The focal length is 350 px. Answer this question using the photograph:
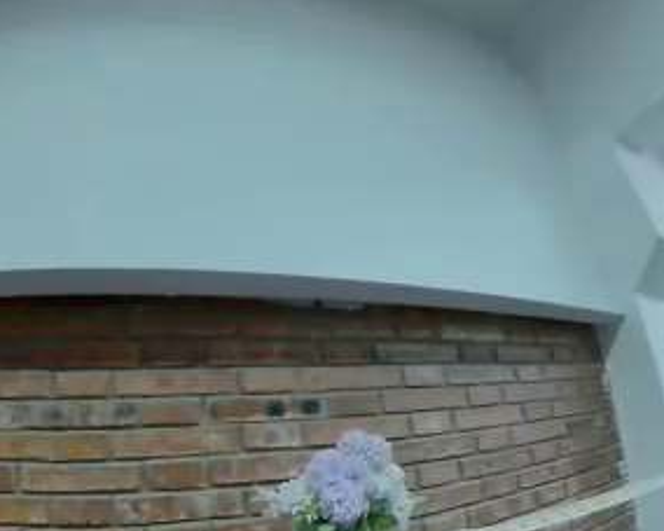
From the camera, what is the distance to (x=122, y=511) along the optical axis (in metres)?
0.480

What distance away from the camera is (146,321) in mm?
681

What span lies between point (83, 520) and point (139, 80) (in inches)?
38.78

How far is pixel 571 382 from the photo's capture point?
89.9 cm

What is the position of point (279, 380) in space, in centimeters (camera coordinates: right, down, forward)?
(-11.0, 22.7, 68.6)

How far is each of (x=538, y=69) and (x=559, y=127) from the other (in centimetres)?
45.3

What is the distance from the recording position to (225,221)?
0.697 meters

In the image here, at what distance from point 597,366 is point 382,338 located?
814mm

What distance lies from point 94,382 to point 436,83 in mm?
1374

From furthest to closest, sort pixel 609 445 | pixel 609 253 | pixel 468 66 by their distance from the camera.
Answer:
pixel 468 66 > pixel 609 253 > pixel 609 445

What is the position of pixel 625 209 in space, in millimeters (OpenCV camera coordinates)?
(981, -254, 1010)

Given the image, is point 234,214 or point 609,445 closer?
point 234,214

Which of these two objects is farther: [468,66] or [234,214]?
[468,66]

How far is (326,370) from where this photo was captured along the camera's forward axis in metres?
0.722

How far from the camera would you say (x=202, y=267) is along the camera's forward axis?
63.1 centimetres

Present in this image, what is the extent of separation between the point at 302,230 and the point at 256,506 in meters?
0.542

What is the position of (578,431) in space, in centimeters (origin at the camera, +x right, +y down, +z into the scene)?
(73.4, 45.6, 81.1)

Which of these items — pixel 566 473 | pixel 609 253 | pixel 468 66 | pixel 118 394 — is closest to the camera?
pixel 118 394

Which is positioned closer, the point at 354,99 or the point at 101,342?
the point at 101,342

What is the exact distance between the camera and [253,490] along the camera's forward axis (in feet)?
1.825

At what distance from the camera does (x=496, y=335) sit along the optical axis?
90.2 centimetres

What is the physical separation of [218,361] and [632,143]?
5.545 ft

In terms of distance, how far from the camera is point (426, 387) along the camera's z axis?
762 millimetres
